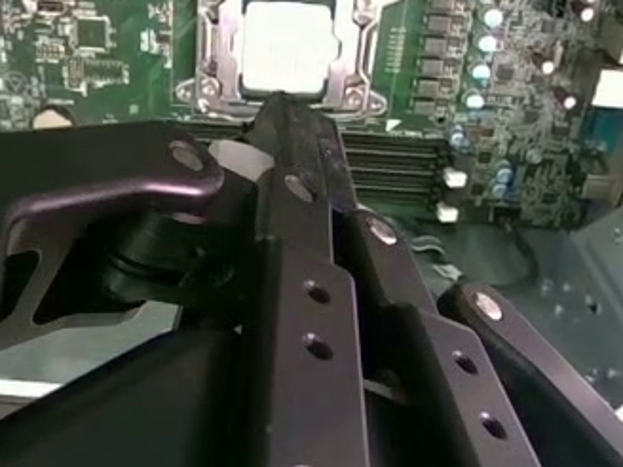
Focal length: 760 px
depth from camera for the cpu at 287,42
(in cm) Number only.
34.6

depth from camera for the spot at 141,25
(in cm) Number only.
34.7

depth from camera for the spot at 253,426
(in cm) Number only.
7.1

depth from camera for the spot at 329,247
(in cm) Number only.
11.1

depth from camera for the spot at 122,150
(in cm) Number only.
10.5

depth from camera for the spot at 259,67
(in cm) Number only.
35.2

